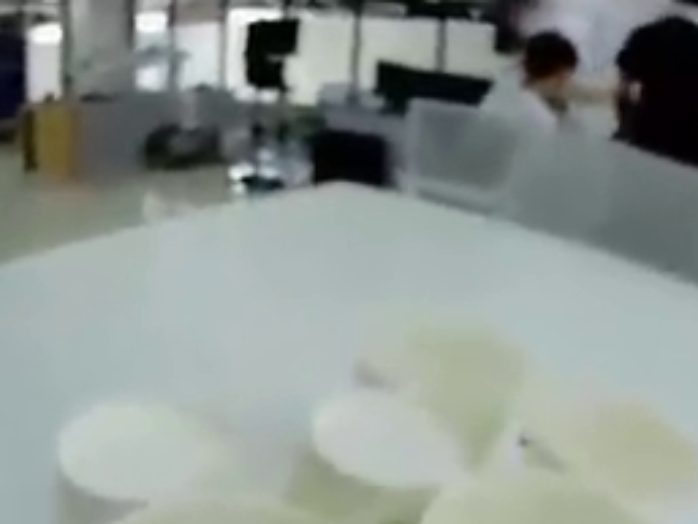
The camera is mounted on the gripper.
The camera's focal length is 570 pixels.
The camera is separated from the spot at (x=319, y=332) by 44 centimetres.
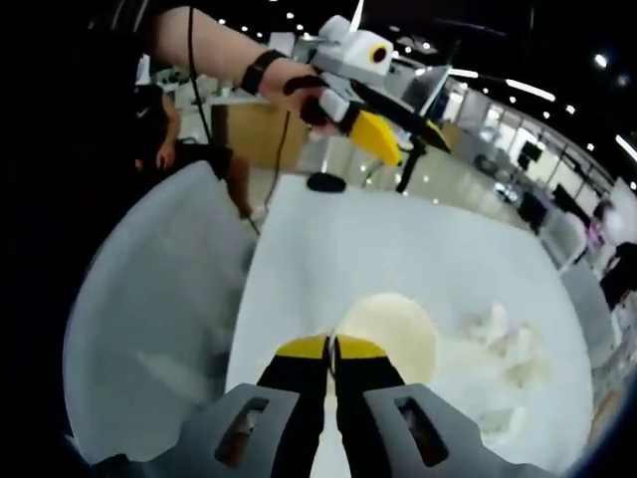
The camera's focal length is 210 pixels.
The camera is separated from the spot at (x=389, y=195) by 57 centimetres.
